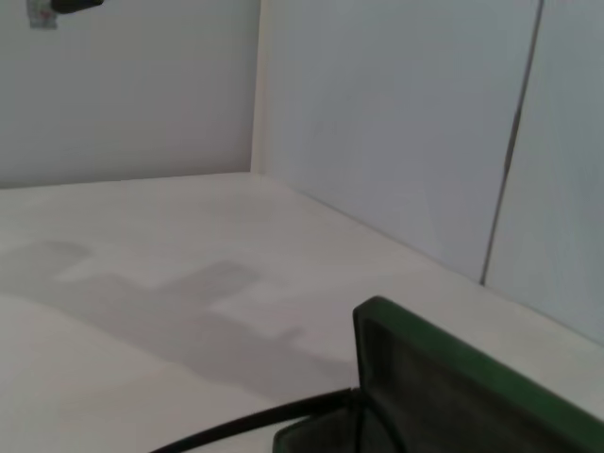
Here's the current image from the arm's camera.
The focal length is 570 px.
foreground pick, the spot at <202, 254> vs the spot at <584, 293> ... the spot at <584, 293>
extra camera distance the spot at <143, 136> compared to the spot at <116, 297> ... 0.278 m
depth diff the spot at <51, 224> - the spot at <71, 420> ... 0.248 m
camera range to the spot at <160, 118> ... 0.712 m
